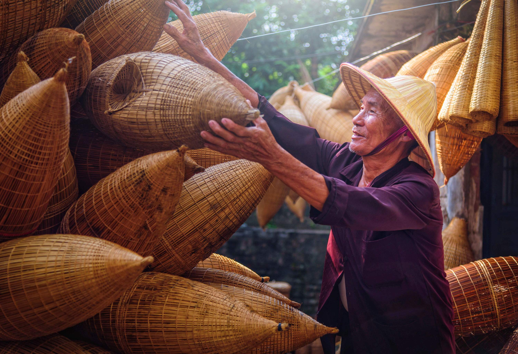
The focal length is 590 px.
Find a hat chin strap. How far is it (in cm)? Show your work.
Position in the image: (391, 139)
Opposite edges: (363, 155), (407, 129)
Span in pixels = √((407 - 363)² + (155 - 129)²) = 51 px
Actual span ≈ 15.5 cm
Depth = focal length × actual span / span in pixels = 590 × 15.5 / 51 = 179.3 cm
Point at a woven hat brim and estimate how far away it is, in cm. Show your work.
Position in the image: (397, 103)
Opposite edges: (347, 62), (434, 175)
Span in pixels = √((434 - 347)² + (175 - 62)²) = 143 px
Actual span ≈ 42.4 cm
Depth = focal length × actual span / span in pixels = 590 × 42.4 / 143 = 174.9 cm
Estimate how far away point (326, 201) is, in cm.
146.6
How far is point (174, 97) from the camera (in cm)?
131.9
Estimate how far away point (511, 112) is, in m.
1.897
